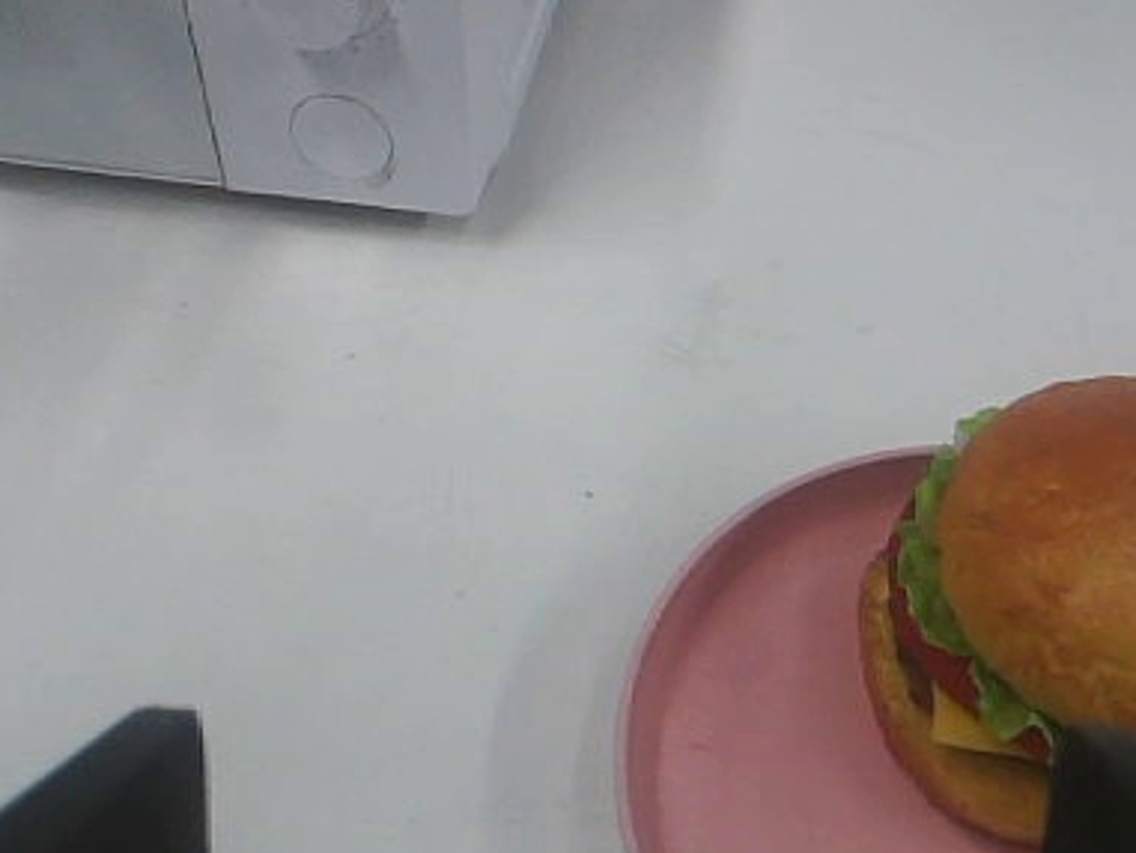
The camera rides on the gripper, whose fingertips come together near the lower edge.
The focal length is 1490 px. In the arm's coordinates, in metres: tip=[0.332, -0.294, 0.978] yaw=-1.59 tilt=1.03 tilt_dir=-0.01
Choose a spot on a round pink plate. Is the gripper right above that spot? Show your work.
Round pink plate: at (791, 818)
Where the gripper would land: below the image
Offset right in the image ≈ 0.043 m
Offset up in the image ≈ 0.107 m
Image right, in the arm's axes = (cos(yaw), sin(yaw)) = (cos(-1.59), sin(-1.59)) = (-0.019, -1.000)
Image up, in the arm's axes = (-sin(yaw), cos(yaw)) = (1.000, -0.019)
Move = offset right × image right + offset up × image up = 0.043 × (-0.019, -1.000) + 0.107 × (1.000, -0.019) = (0.106, -0.045) m
Goal = tip + move = (0.332, -0.294) + (0.106, -0.045) = (0.438, -0.339) m
Length of the move = √(0.106² + (-0.045)²) = 0.115 m
Lined up (within 0.02 m)? 0.115 ≥ 0.02, so no
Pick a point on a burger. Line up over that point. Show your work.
Burger: at (1134, 583)
Where the gripper would land: below the image
Offset right in the image ≈ 0.106 m
Offset up in the image ≈ 0.117 m
Image right, in the arm's axes = (cos(yaw), sin(yaw)) = (cos(-1.59), sin(-1.59)) = (-0.019, -1.000)
Image up, in the arm's axes = (-sin(yaw), cos(yaw)) = (1.000, -0.019)
Move = offset right × image right + offset up × image up = 0.106 × (-0.019, -1.000) + 0.117 × (1.000, -0.019) = (0.115, -0.108) m
Goal = tip + move = (0.332, -0.294) + (0.115, -0.108) = (0.447, -0.402) m
Length of the move = √(0.115² + (-0.108)²) = 0.158 m
Lined up before moving (within 0.02 m)? 0.158 ≥ 0.02, so no
